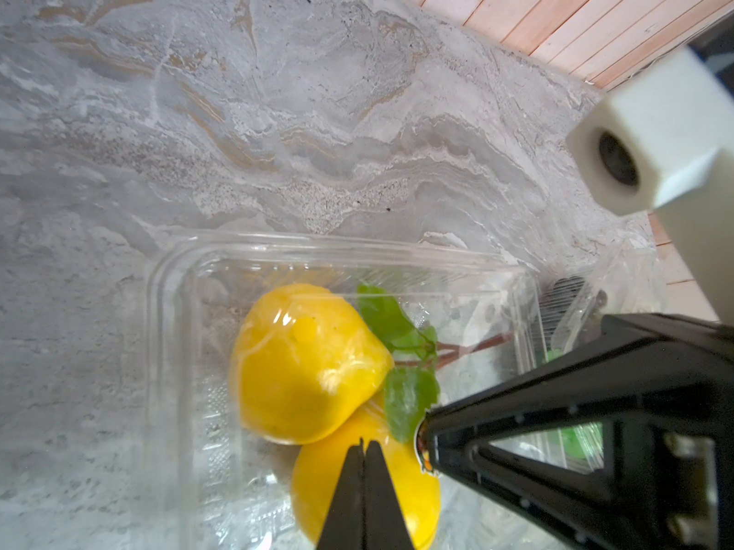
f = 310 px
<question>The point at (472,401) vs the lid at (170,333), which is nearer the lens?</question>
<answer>The point at (472,401)</answer>
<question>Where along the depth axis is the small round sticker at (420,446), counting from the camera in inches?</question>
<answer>4.4 inches</answer>
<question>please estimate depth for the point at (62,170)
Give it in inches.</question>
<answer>4.9 inches</answer>
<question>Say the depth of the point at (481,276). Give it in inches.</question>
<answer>9.8 inches</answer>
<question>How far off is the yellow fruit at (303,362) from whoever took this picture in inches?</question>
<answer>4.1 inches</answer>
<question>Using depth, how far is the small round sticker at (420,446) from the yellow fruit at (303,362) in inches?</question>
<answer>2.1 inches</answer>
